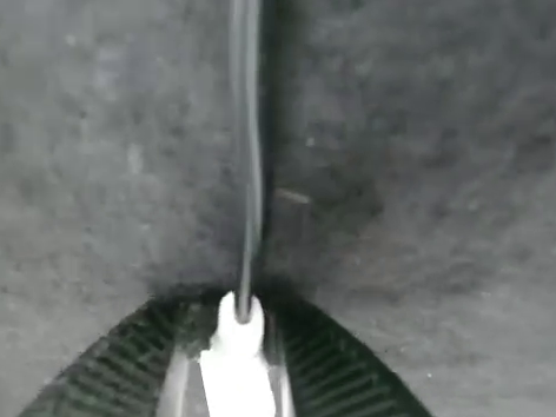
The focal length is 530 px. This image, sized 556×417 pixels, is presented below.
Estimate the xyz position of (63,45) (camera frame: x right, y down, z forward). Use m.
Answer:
(-0.029, -0.022, 0.073)

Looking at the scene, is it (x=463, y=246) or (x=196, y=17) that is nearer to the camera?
(x=196, y=17)

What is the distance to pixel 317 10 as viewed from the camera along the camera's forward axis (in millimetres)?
66

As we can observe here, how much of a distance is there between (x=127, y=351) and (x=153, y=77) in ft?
0.176

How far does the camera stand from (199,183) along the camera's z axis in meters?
0.093

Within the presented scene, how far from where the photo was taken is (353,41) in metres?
0.069

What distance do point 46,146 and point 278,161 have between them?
0.124ft

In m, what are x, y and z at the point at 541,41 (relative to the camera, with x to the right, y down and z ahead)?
(0.033, -0.021, 0.067)

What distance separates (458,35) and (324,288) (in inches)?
2.46

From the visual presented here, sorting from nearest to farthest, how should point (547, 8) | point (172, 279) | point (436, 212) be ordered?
1. point (547, 8)
2. point (436, 212)
3. point (172, 279)

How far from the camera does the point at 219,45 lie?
7.1cm

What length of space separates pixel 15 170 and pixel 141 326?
0.128 feet

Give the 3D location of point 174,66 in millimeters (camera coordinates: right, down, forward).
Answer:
(-14, -20, 74)

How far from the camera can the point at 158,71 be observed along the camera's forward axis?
0.075 meters

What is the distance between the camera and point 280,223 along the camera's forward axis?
99 millimetres

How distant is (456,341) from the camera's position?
5.07 inches

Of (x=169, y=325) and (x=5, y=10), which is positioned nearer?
(x=5, y=10)

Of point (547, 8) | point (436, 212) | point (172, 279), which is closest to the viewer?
point (547, 8)

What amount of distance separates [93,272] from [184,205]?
3.4 centimetres

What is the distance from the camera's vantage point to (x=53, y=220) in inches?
4.05

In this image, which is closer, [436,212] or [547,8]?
[547,8]

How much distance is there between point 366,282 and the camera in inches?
4.39

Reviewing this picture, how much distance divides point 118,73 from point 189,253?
4.4 cm
